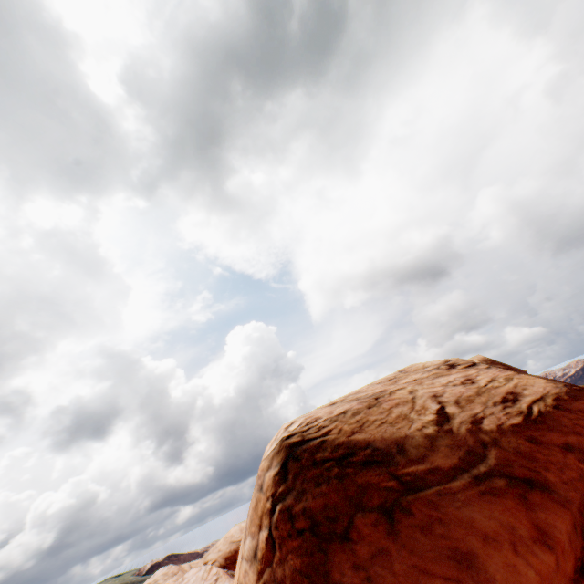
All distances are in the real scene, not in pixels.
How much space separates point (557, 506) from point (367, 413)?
12.5ft

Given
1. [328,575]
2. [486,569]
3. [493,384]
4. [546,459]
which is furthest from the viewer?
[493,384]

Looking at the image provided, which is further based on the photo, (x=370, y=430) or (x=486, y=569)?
(x=370, y=430)

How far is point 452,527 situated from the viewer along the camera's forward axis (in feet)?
15.8

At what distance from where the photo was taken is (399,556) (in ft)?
16.1

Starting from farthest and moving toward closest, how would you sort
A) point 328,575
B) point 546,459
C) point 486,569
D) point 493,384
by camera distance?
point 493,384 > point 546,459 > point 328,575 > point 486,569

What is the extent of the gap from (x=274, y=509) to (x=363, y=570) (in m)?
1.97

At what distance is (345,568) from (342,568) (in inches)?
2.0

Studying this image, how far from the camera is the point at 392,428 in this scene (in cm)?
686

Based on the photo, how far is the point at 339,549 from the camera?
5.26m

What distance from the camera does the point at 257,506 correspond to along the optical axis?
6.65 m

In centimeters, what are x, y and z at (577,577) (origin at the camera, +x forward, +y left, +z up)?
(481, -470, -470)

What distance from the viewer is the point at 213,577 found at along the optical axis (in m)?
17.8

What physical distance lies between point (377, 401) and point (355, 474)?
2.88m

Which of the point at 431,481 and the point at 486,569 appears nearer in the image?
the point at 486,569

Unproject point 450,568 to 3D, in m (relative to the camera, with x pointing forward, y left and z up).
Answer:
(4.58, -2.48, -4.35)

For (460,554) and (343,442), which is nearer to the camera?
(460,554)

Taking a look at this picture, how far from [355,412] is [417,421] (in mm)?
1605

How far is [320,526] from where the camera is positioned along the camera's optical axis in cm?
555

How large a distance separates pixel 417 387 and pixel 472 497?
13.6ft

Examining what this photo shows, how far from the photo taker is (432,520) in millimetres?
4980

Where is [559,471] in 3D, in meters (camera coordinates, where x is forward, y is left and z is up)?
(5.35, -4.90, -3.28)

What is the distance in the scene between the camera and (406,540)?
16.3 ft
